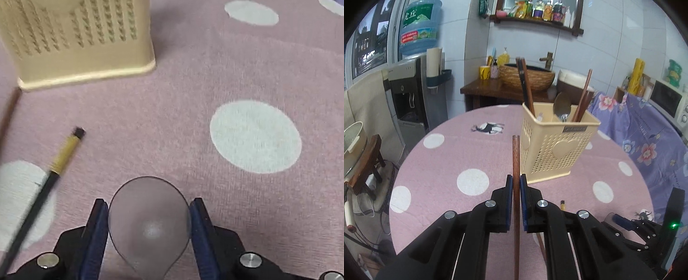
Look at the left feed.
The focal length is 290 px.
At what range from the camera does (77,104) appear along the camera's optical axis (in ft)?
0.76

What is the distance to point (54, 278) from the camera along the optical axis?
68 mm

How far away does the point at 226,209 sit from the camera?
17.1cm

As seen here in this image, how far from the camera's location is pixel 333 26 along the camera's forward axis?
1.045ft

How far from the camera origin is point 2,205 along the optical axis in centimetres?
17.1

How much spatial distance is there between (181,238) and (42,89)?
195 millimetres

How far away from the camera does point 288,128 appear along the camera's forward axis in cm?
21.0

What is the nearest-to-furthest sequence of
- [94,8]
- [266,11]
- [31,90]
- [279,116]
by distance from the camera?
[94,8] < [279,116] < [31,90] < [266,11]

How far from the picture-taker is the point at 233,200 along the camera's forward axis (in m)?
0.17

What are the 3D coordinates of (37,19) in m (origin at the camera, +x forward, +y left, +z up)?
(0.195, 0.106, 0.096)

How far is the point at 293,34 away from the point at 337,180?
7.58 inches

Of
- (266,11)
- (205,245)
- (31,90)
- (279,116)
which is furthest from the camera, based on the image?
(266,11)

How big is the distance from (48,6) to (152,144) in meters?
0.13

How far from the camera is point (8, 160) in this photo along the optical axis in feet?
0.64

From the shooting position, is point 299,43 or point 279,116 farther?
point 299,43

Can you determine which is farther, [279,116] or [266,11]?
[266,11]

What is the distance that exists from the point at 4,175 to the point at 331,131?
25.9 cm

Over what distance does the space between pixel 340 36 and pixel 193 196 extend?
11.40 inches

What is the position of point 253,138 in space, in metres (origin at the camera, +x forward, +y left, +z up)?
(0.206, -0.060, 0.001)

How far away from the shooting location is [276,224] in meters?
0.16

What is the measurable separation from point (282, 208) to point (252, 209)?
0.02m

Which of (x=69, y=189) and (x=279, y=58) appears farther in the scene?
(x=279, y=58)

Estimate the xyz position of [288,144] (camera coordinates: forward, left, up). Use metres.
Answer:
(0.201, -0.087, -0.004)
